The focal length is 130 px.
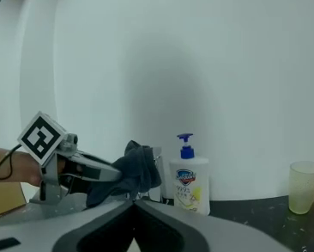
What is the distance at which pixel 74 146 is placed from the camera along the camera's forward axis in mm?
211

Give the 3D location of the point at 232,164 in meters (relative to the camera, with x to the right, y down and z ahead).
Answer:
(0.217, 0.104, 0.344)

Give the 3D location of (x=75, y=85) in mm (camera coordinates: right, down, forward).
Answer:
(-376, -201, 528)

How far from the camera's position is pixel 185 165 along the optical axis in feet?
0.925

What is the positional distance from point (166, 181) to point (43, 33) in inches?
41.38

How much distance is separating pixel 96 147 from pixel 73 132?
172 mm

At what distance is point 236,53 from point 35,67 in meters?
0.890

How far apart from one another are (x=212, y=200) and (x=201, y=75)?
362mm

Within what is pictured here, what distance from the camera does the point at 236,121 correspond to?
1.116 feet

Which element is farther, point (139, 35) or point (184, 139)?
point (139, 35)

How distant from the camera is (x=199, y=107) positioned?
1.218ft

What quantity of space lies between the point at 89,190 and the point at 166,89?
34.2 centimetres

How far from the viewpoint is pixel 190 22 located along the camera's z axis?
0.362 meters

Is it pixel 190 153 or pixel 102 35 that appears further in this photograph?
pixel 102 35

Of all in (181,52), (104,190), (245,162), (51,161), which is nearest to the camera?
(51,161)

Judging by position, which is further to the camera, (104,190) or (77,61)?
(77,61)

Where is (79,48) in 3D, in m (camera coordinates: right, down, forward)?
(-0.361, -0.391, 0.517)

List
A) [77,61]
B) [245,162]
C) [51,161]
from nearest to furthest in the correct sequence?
1. [51,161]
2. [245,162]
3. [77,61]

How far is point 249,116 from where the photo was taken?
1.074 ft

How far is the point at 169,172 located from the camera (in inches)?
15.71

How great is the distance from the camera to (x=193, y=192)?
0.898 ft

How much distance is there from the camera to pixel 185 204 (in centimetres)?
28.2

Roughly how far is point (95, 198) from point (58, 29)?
99.3cm
